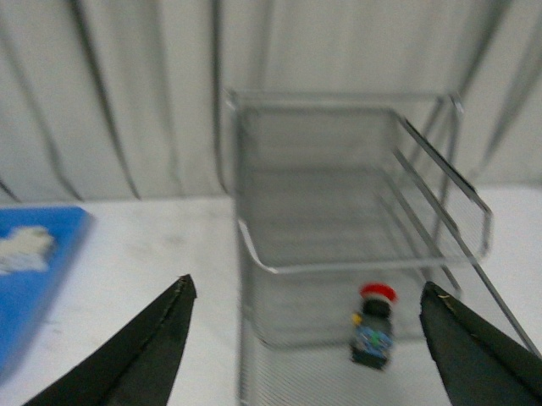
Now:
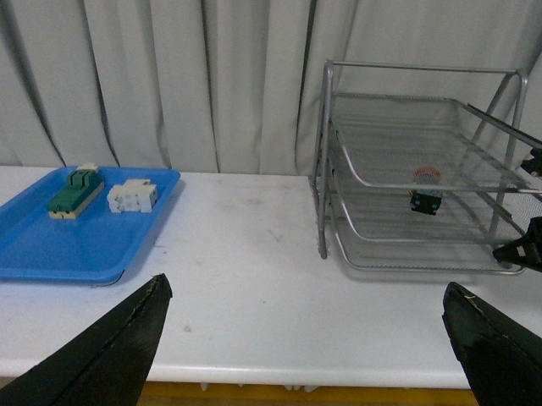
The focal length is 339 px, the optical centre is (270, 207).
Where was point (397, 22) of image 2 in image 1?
[320, 27]
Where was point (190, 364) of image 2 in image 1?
out of view
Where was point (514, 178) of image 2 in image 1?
[450, 220]
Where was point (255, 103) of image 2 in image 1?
[163, 125]
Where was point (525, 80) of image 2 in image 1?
[459, 106]
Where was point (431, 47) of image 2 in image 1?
[362, 55]
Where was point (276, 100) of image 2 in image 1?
[187, 122]
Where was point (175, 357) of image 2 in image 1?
out of view
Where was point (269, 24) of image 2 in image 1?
[162, 35]
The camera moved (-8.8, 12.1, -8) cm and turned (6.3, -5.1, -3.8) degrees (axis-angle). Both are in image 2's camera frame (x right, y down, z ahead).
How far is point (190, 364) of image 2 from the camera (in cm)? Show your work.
Same point in image 1: out of view, so can't triangulate
Estimated depth: about 35.8 cm
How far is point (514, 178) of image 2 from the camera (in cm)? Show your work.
Same point in image 1: (450, 220)
Lens distortion: small
With the camera's turn undone = (450, 220) rotated by (-6.3, 5.1, 3.8) degrees = (491, 273)
Disparity in y = 273 - 178 = 95 px
Pixels from centre = 273 - 207 = 66 px
Depth = (focal length * move down - pixels from centre * move ahead) / disparity = (339 * 12.1 - 66 * (-8)) / 95 = (4101.9 - (-528)) / 95 = 4629.9 / 95 = 48.7 cm
